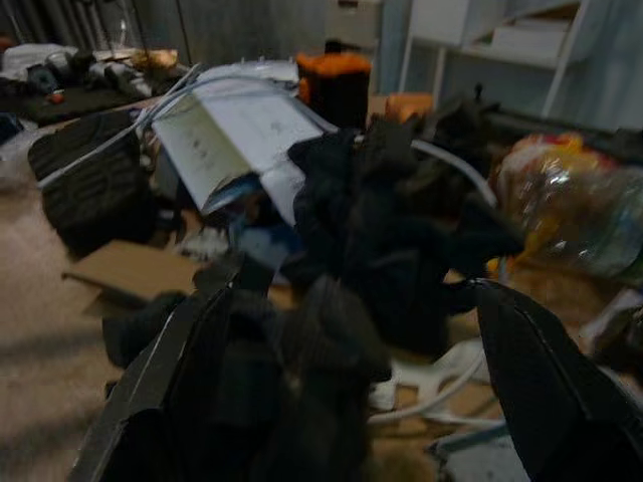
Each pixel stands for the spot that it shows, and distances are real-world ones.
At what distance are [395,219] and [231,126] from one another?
0.621 ft

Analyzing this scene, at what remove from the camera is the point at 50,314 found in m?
0.260

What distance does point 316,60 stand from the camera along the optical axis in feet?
1.419

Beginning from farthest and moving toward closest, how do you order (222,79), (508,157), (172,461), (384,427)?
(222,79) > (508,157) > (384,427) > (172,461)

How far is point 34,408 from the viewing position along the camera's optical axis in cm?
20.4

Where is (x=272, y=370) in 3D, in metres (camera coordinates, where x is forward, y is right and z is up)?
(0.134, -0.016, -0.044)

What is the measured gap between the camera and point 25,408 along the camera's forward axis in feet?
0.669

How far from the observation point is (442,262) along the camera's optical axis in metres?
0.189

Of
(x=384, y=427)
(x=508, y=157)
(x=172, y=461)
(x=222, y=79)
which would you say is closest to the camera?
(x=172, y=461)

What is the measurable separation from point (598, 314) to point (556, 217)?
0.060 metres

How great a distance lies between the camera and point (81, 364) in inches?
8.95

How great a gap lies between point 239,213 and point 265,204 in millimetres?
20

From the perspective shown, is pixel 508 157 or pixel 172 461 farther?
pixel 508 157

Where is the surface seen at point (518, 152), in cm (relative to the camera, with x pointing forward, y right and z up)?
(26.1, 12.7, 5.4)

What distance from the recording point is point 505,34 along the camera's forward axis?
3.781ft

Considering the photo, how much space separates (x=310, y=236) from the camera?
0.220 m

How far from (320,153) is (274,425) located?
145mm

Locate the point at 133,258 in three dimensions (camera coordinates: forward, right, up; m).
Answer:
(0.257, -0.119, -0.015)

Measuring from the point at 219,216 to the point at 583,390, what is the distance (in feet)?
0.833

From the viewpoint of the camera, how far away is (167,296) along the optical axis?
0.145 m

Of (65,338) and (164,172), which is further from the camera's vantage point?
(164,172)

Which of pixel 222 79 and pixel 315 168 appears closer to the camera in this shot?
pixel 315 168

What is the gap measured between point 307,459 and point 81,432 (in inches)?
5.25
